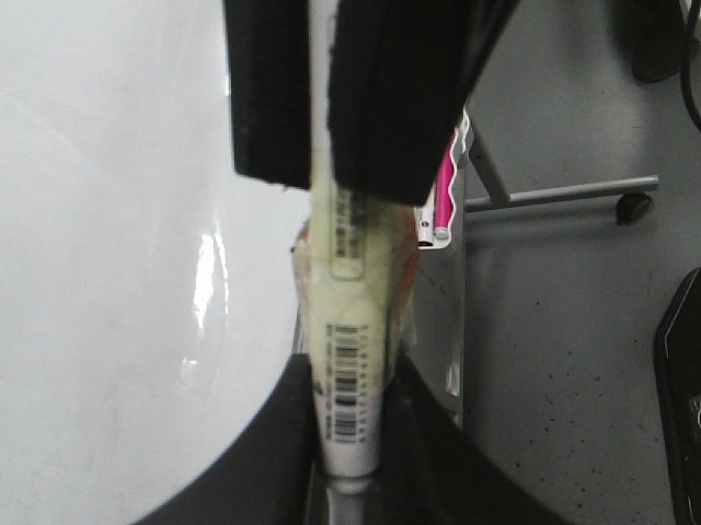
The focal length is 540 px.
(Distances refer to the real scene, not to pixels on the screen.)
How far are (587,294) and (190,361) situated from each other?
1.03 m

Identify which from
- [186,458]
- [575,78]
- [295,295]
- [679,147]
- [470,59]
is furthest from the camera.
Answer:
[575,78]

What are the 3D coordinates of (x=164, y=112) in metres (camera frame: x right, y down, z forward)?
(-0.117, -0.081, 0.342)

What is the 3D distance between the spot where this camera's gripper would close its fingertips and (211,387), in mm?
204

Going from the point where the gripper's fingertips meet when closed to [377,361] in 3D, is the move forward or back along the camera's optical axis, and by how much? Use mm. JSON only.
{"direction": "back", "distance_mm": 27}

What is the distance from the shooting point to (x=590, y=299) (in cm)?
114.2

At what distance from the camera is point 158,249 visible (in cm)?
31.3

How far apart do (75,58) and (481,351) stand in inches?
40.86

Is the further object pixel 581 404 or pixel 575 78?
pixel 575 78

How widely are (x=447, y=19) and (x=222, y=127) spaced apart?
30.1cm

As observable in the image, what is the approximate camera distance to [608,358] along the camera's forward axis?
1082 mm

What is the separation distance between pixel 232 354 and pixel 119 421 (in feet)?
0.21

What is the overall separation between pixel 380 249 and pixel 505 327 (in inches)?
46.16

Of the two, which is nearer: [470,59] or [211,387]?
[470,59]

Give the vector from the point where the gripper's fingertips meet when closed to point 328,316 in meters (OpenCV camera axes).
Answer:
(-0.003, -0.021, -0.030)

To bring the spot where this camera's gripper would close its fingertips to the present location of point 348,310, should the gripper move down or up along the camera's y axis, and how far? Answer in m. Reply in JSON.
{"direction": "up", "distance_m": 0.022}

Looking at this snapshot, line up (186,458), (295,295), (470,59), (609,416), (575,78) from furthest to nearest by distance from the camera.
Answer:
(575,78), (609,416), (295,295), (186,458), (470,59)

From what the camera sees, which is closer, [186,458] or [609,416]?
[186,458]

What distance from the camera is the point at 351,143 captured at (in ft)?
0.24

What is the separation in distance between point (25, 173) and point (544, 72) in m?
1.36

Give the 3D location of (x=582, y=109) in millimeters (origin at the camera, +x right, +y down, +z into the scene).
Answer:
(562, -319, 1324)

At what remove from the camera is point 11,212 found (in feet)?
0.94

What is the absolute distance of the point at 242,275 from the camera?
1.077 ft

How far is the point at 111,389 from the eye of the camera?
0.28 metres

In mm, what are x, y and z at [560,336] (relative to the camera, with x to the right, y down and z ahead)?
(438, 200, 1137)

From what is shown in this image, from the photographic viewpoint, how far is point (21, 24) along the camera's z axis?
32.3 cm

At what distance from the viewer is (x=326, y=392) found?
0.09 m
